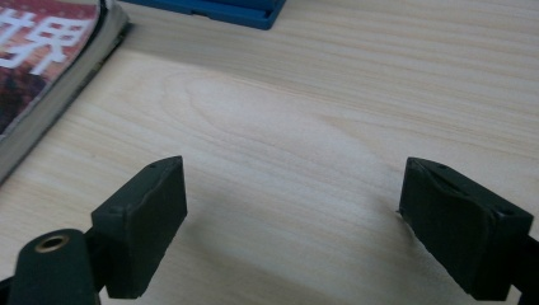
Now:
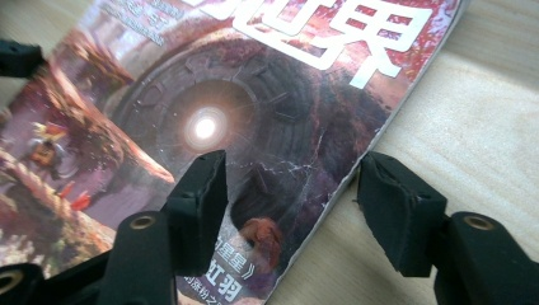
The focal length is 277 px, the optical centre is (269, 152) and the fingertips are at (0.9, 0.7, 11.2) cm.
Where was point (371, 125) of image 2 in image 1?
[34, 95]
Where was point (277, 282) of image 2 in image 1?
out of view
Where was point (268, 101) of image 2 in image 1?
out of view
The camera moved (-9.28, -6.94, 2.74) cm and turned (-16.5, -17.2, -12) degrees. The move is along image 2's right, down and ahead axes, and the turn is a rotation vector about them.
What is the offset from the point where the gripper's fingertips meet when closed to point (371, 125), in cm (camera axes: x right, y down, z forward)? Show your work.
Match in image 1: (34, 95)
Lens distortion: small
With the camera's turn undone = (34, 95) rotated by (16.5, 17.2, 12) degrees = (155, -15)
Shift in x = 155 - 371 = -216 px
Pixels from centre = 155 - 269 = -114 px
Depth = (focal length · move right - pixels from centre · move ahead) / shift = (277 · (-9.28) - (-114) · 2.74) / (-216) = (-2570.56 - (-312.36)) / (-216) = -2258.2 / (-216) = 10.5 cm
Right of the camera = (x - centre x) · depth / focal length = (371 - 269) · 10.5 / 277 = 3.9 cm
Down from the camera = (y - centre y) · depth / focal length = (125 - 152) · 10.5 / 277 = -1.0 cm
From the fingertips = (right, down, depth) - fingertips = (3.9, -1.0, 10.5) - (0.9, 0.7, 11.2) = (3.0, -1.7, -0.7) cm
Between the fingers? no
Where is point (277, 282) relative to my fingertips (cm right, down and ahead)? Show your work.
Match in image 1: out of view, so can't triangulate
Depth by eye ≈ 10.3 cm
Right of the camera = (x - centre x) · depth / focal length = (277 - 269) · 10.3 / 277 = 0.3 cm
Down from the camera = (y - centre y) · depth / focal length = (282 - 152) · 10.3 / 277 = 4.8 cm
From the fingertips = (right, down, depth) - fingertips = (0.3, 4.8, 10.3) - (0.9, 0.7, 11.2) = (-0.6, 4.1, -0.9) cm
Between the fingers? no
